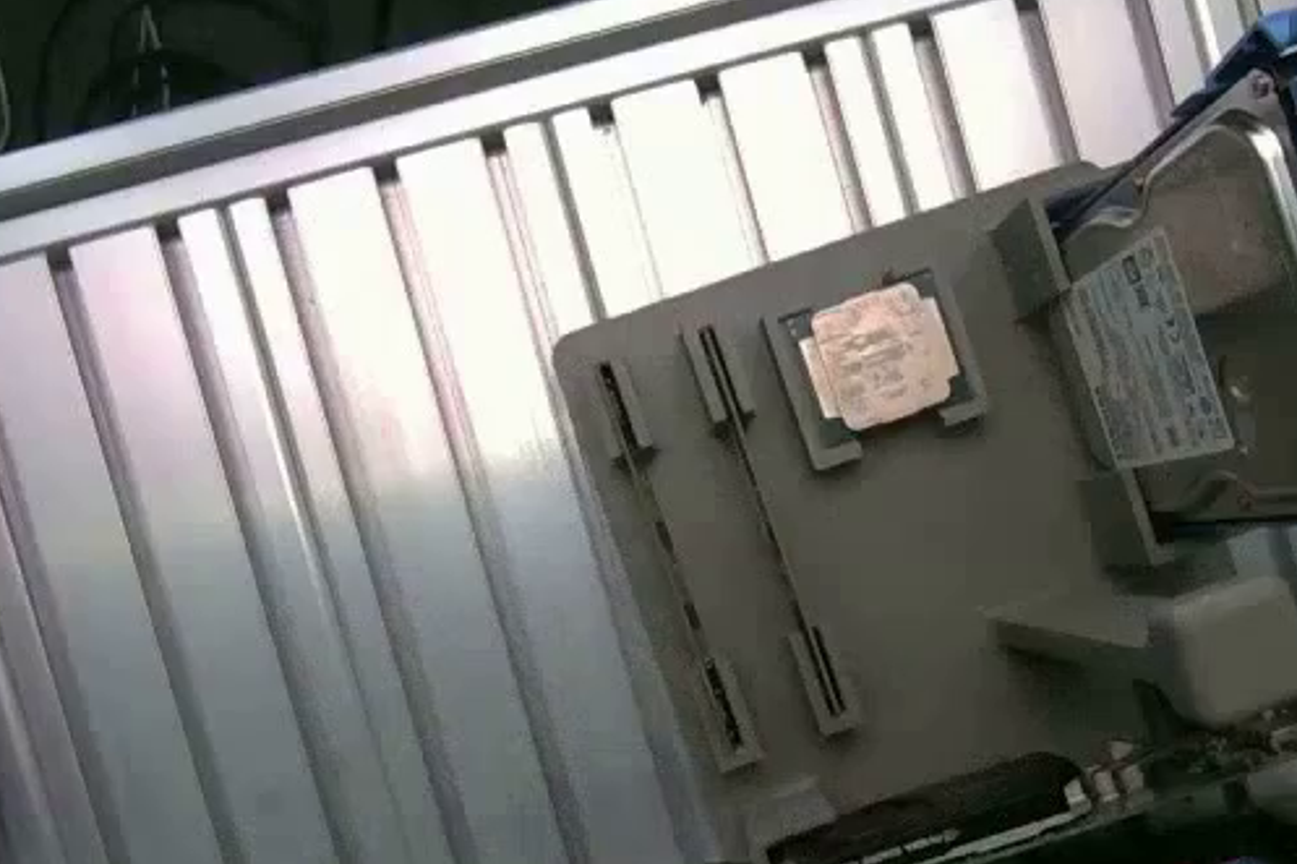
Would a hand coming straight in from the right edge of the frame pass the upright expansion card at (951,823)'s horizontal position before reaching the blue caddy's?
No
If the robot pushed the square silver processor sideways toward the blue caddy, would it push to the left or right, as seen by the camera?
Right
